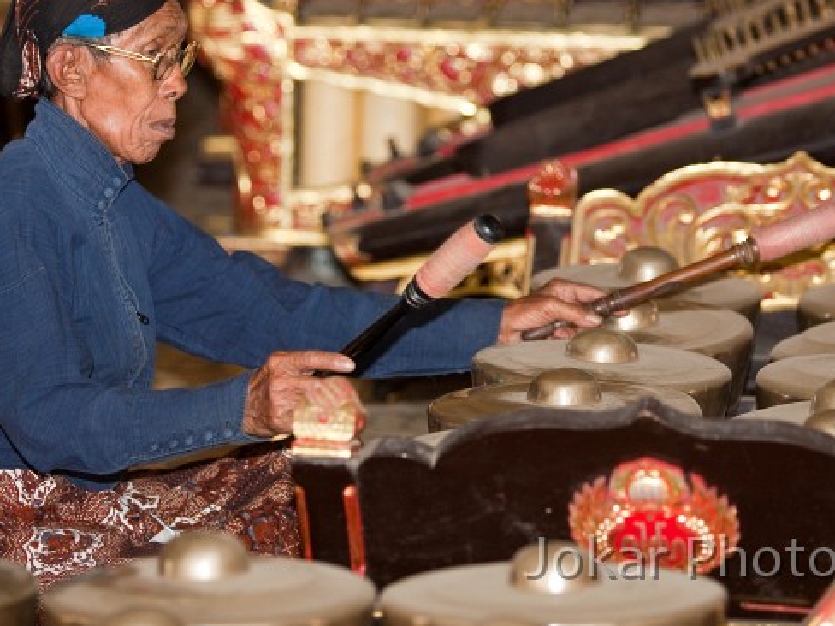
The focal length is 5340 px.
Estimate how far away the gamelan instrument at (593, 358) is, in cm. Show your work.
Edges: (476, 354), (731, 389)
Real size ≈ 24.6 cm
Apparent size = √((731 − 476)² + (389 − 354)²) = 257 px
Depth = focal length × real size ÷ apparent size = 5340 × 24.6 ÷ 257 = 511.1 cm
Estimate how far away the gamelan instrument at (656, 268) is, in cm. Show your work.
Edges: (539, 275), (758, 311)
Real size ≈ 25.3 cm
Apparent size = √((758 − 539)² + (311 − 275)²) = 222 px
Depth = focal length × real size ÷ apparent size = 5340 × 25.3 ÷ 222 = 608.6 cm
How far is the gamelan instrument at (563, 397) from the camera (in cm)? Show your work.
Edges: (427, 412), (690, 395)
Real size ≈ 23.5 cm
Apparent size = √((690 − 427)² + (412 − 395)²) = 264 px
Depth = focal length × real size ÷ apparent size = 5340 × 23.5 ÷ 264 = 475.3 cm
